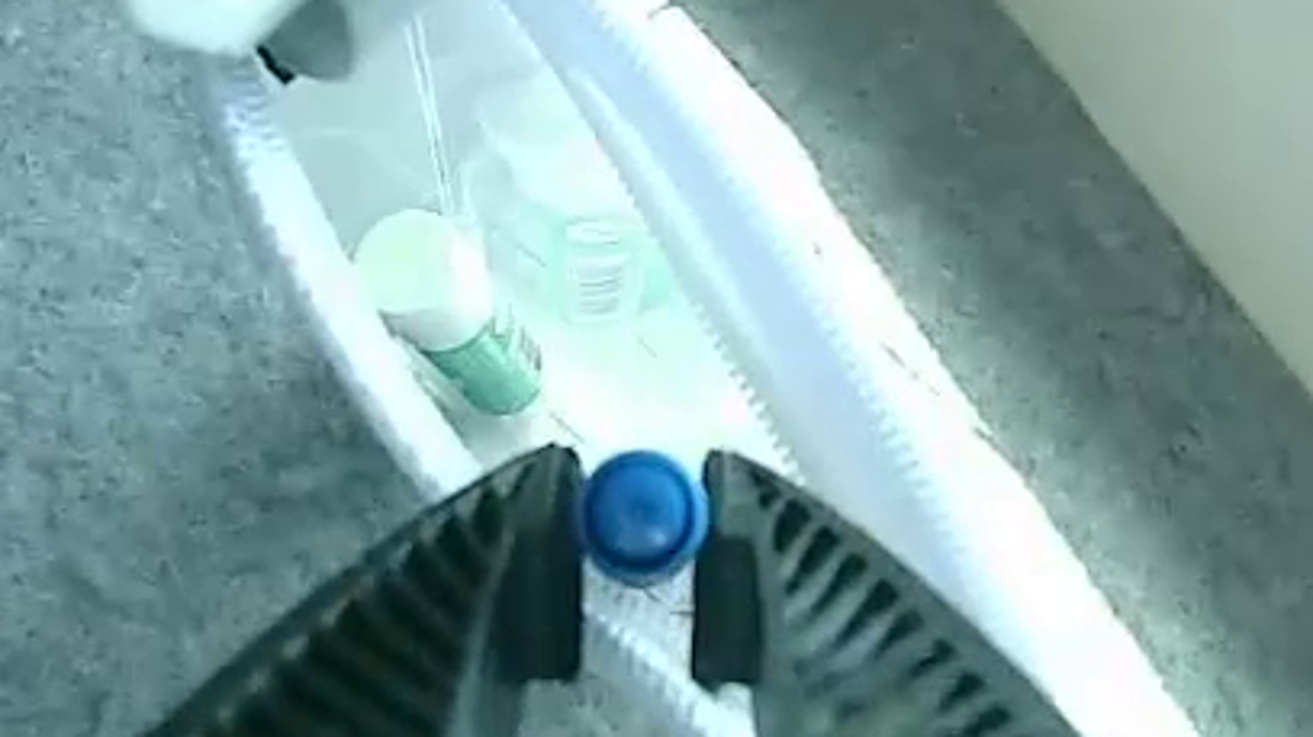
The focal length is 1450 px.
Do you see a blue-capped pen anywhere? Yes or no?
Yes.
